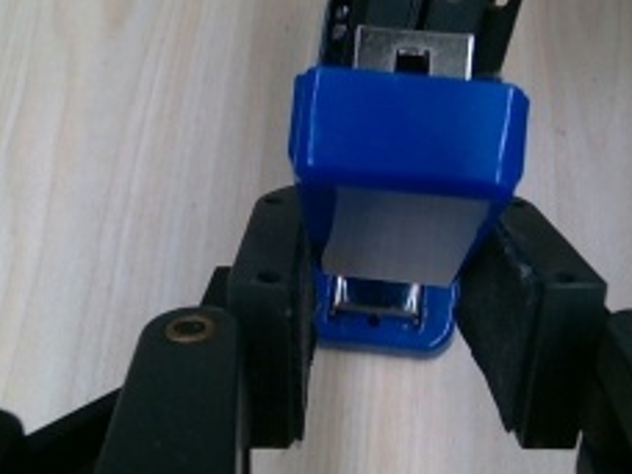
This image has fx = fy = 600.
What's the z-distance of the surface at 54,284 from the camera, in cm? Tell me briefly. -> The range from the camera to the surface at 54,284 is 19.8 cm.
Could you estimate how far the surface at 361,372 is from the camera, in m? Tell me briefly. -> Relative to the camera, the surface at 361,372 sits at a depth of 0.182 m.
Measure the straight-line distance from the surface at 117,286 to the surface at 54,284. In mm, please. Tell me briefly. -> Straight-line distance, the surface at 117,286 to the surface at 54,284: 21 mm.
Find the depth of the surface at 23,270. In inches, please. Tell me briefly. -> In camera coordinates, the surface at 23,270 has a depth of 7.9 in.
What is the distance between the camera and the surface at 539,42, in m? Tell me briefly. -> Relative to the camera, the surface at 539,42 sits at a depth of 0.215 m.
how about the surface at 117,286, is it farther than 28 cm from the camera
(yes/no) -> No.
